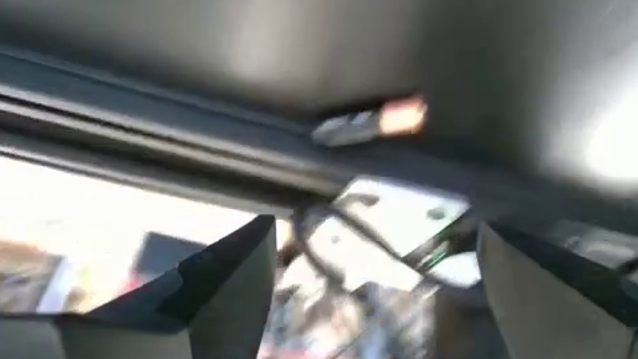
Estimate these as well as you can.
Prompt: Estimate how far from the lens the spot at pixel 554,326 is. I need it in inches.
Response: ~2.9 in.

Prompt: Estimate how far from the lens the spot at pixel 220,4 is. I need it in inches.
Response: ~5.4 in.

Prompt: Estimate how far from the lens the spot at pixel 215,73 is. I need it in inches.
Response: ~6.6 in.

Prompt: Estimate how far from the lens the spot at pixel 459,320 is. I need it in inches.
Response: ~7.4 in.

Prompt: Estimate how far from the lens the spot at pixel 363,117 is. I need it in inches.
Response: ~6.8 in.

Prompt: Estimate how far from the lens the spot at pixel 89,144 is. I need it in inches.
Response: ~8.3 in.

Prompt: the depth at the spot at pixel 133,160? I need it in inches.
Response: ~8.6 in.

